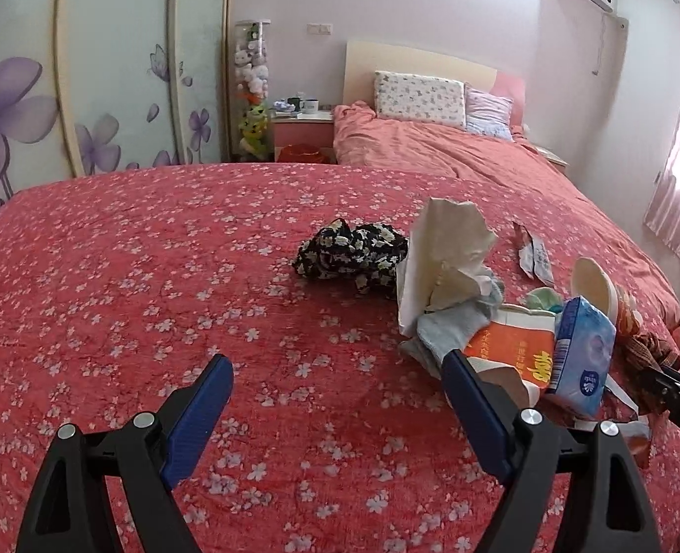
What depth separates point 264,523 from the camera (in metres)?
0.106

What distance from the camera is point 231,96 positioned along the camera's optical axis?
1.856 meters

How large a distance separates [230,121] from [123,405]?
2368mm

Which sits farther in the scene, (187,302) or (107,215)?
(107,215)

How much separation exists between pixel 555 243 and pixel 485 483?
0.325 metres

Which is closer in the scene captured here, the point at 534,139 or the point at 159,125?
the point at 159,125

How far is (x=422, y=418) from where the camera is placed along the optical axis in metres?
0.156

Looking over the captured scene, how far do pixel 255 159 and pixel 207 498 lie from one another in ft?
7.613

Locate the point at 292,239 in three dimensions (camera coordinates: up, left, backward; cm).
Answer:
(3.4, 4.4, -27.7)

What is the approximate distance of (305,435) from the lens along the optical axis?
145 millimetres

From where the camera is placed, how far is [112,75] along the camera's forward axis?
2.314 ft

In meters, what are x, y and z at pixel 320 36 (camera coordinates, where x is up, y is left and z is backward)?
(1.724, 0.135, -1.691)

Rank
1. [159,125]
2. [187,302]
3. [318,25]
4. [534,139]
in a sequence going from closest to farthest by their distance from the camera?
[187,302] → [159,125] → [318,25] → [534,139]

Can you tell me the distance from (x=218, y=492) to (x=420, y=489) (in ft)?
0.333

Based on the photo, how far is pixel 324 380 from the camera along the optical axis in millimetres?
172

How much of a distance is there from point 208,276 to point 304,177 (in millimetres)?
213

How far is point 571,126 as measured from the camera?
203.8cm

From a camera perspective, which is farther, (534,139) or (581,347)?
(534,139)

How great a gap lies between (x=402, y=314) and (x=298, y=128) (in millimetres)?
1977

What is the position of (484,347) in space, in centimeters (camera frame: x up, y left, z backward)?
(-4.3, -8.7, -16.7)

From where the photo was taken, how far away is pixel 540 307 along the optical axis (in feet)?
0.702

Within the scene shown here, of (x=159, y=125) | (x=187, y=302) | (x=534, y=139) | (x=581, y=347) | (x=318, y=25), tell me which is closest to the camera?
(x=581, y=347)

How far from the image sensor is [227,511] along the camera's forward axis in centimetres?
10.7
